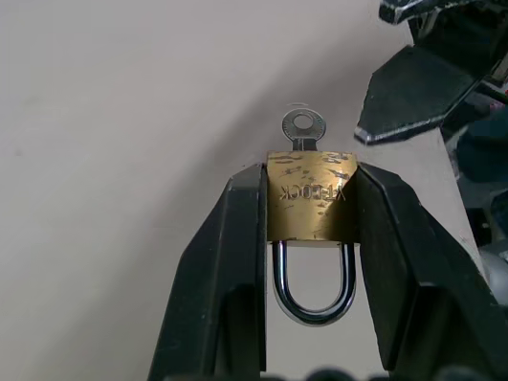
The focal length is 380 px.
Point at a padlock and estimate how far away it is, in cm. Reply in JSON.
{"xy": [312, 190], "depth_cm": 9.7}
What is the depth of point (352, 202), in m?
0.097
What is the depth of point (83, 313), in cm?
18.4
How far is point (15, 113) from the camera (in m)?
0.233
